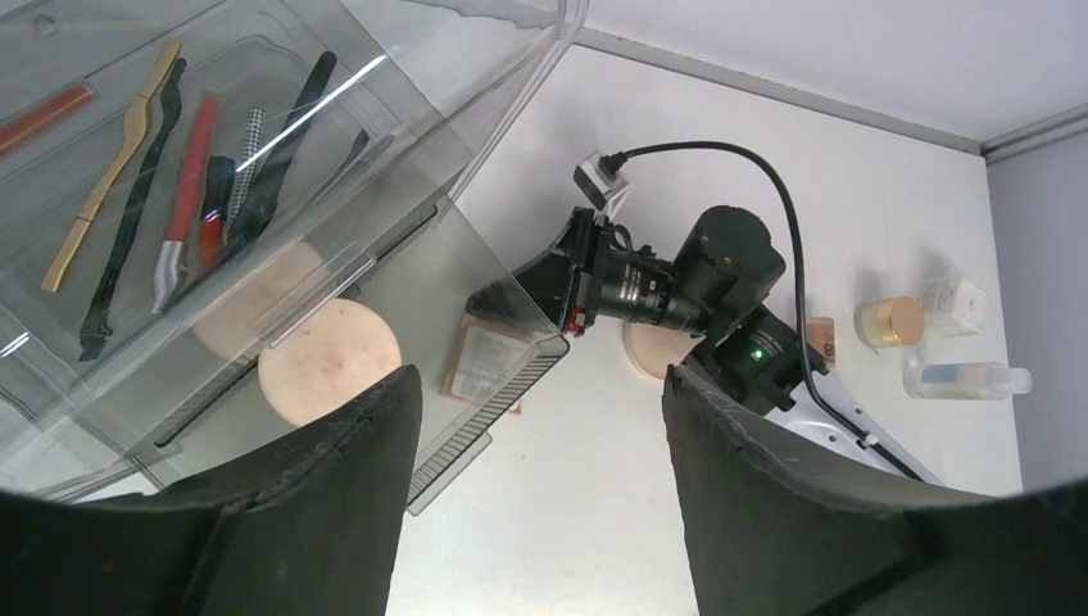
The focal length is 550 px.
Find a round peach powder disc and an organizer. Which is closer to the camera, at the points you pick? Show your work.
Round peach powder disc: at (338, 356), depth ≈ 36.3 cm
Organizer: at (153, 410), depth ≈ 25.5 cm
Compare the depths: 25.5 < 36.3
Closer to the camera: organizer
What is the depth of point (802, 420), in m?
0.398
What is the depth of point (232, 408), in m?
0.397
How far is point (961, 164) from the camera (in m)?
0.767
